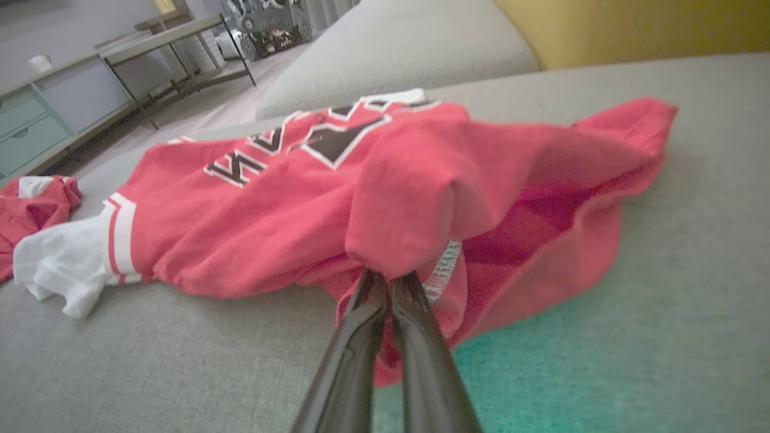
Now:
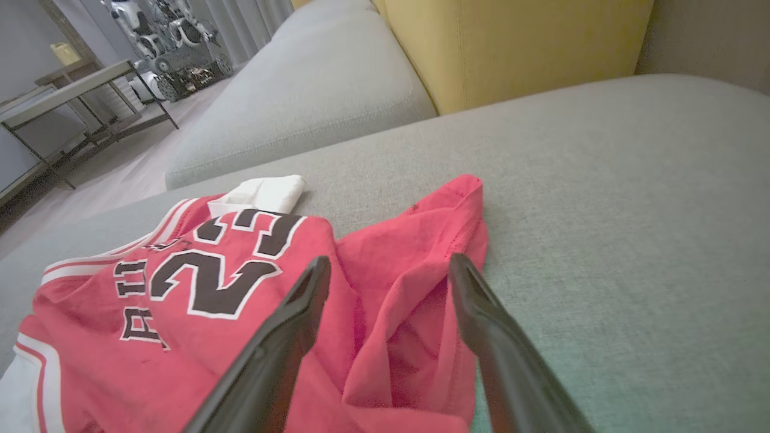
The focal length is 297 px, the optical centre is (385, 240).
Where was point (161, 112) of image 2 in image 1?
[242, 67]
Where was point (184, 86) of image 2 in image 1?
[265, 47]
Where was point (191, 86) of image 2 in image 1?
[271, 48]
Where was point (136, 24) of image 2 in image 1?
out of view
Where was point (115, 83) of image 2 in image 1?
[203, 36]
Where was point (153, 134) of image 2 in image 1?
[232, 88]
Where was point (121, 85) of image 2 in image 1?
[208, 39]
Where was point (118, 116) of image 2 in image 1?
[201, 69]
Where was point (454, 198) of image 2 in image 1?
[627, 122]
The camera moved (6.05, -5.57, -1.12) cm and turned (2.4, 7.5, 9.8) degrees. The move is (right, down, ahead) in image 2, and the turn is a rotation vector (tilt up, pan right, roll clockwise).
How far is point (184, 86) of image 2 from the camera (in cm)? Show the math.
Same point in image 1: (265, 47)
Lens distortion: small
Without the rotation = (265, 47) rotated by (-2.4, -7.5, -9.8) degrees = (188, 79)
Disparity in y = 79 − 86 = -7 px, too small to triangulate
Depth ≈ 265.6 cm
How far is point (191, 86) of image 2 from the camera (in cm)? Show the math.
Same point in image 1: (271, 48)
Lens distortion: small
Without the rotation = (271, 48) rotated by (-2.4, -7.5, -9.8) degrees = (195, 79)
Disparity in y = 79 − 86 = -7 px, too small to triangulate
Depth ≈ 267.1 cm
